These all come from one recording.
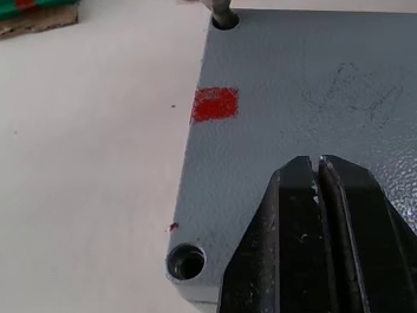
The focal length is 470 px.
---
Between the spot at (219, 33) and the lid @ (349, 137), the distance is 1.9in.
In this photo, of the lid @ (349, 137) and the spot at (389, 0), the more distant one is the spot at (389, 0).
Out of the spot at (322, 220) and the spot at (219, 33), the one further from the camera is the spot at (219, 33).
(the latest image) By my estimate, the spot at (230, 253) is 3.9in from the camera.
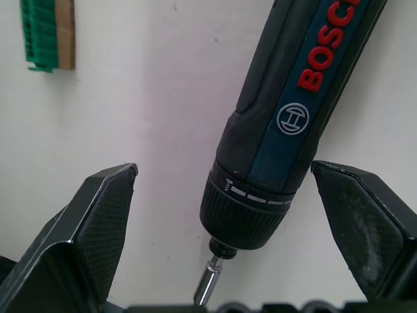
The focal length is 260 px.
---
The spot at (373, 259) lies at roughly 2.7in from the camera.
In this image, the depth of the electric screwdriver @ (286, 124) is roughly 3.7in.
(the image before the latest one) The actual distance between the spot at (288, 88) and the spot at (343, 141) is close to 0.9in.
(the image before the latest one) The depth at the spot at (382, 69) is 4.5in.
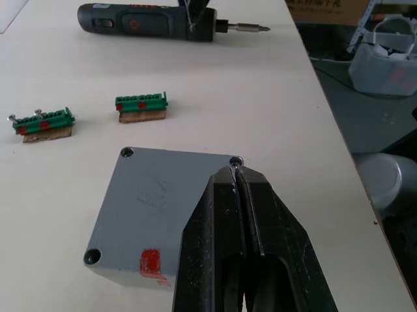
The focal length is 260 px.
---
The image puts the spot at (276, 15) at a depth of 14.5in.
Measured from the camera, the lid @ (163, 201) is 5.4in away.
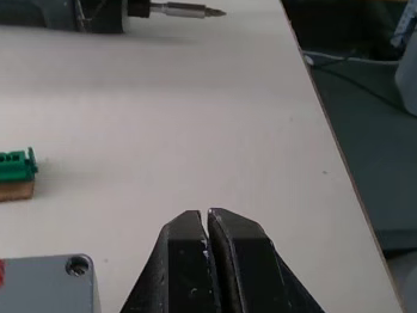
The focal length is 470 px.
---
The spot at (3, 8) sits 11.9in from the camera.
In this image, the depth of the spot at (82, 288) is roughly 5.6in.
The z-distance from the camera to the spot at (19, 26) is 12.7in.
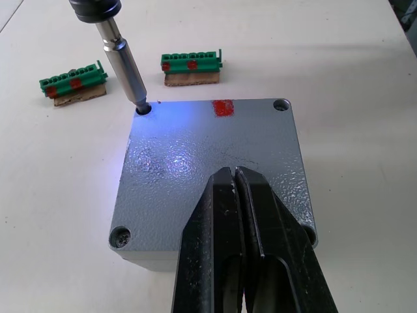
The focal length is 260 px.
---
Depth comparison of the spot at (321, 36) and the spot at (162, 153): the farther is the spot at (321, 36).
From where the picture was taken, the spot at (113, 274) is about 5.5in away.
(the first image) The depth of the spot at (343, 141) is 4.0in.
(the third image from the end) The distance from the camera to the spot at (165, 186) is 5.7in.
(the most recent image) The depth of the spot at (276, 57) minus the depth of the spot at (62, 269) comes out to 3.2in.
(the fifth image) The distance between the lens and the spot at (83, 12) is 3.3in.
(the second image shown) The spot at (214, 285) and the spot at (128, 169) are 2.8in apart.
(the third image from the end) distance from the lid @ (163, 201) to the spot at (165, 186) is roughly 0.4in
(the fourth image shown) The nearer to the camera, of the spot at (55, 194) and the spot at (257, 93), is the spot at (55, 194).
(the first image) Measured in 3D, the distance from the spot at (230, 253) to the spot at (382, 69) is 2.4in.
